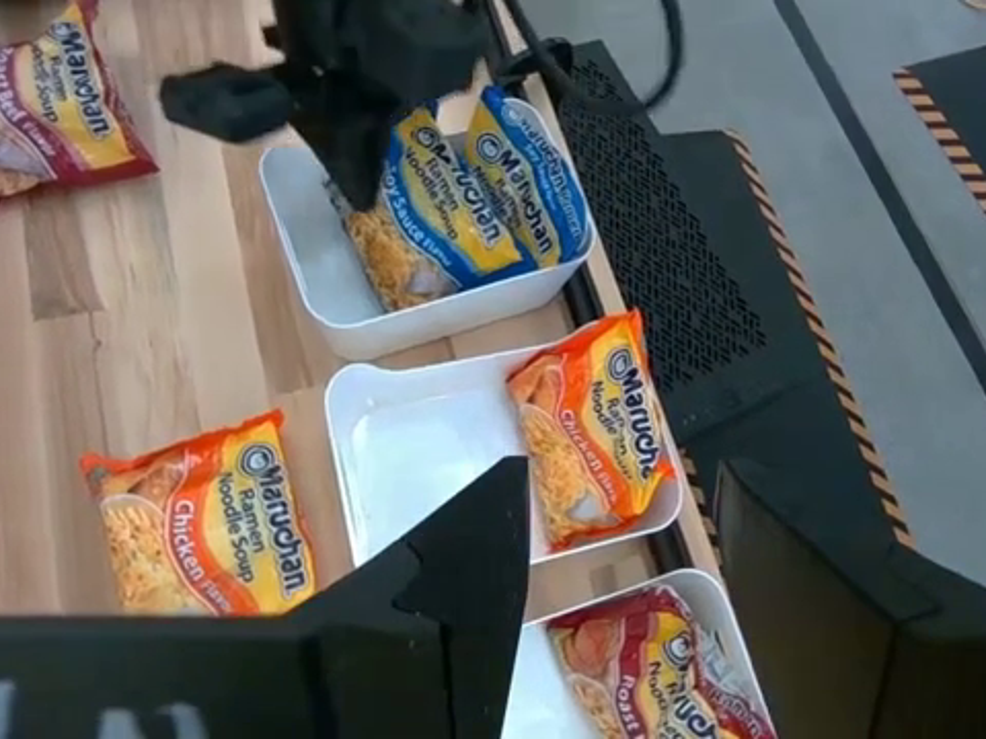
Interpolating halfway from the blue Maruchan noodle packet located at (520, 165) toward the orange packet located at (210, 551), is the new point to the left or right of where you started? Return JSON.
Answer:
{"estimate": "left"}
Once the image is turned upside down by a half-turn rotation, is the orange packet located at (210, 551) on the right or left of the blue Maruchan noodle packet located at (520, 165)? Return JSON.
Answer:
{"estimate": "right"}
